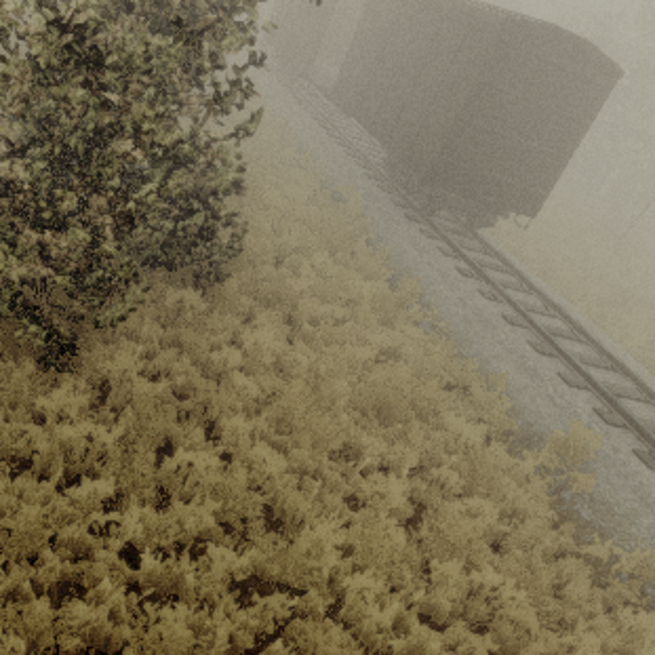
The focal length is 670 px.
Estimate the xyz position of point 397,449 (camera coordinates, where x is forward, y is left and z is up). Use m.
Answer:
(8.79, -0.87, -1.61)

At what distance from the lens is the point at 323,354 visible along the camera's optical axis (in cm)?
1035

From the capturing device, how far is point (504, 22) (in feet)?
50.5

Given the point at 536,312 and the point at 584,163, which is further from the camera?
the point at 584,163

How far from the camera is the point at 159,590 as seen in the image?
18.4 feet

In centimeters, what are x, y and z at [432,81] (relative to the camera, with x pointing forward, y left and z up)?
(1748, -245, 590)

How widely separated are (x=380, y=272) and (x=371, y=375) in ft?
14.2

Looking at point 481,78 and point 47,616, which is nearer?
point 47,616

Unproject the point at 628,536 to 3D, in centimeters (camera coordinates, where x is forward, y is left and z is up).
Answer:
(895, -384, -272)

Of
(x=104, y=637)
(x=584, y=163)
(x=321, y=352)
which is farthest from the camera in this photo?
(x=584, y=163)

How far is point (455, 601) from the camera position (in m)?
6.91

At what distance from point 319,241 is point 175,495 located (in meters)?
9.32

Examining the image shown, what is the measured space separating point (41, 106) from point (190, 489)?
197 inches

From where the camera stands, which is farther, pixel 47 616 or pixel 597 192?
pixel 597 192

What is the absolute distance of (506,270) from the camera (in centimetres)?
1720

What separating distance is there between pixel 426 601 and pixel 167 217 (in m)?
5.88

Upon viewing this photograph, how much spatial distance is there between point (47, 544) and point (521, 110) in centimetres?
1477

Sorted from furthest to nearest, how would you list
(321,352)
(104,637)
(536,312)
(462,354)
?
(536,312) → (462,354) → (321,352) → (104,637)

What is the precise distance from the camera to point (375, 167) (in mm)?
21283

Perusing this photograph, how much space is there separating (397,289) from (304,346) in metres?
4.27

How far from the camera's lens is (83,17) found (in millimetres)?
6576

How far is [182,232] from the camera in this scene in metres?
9.57
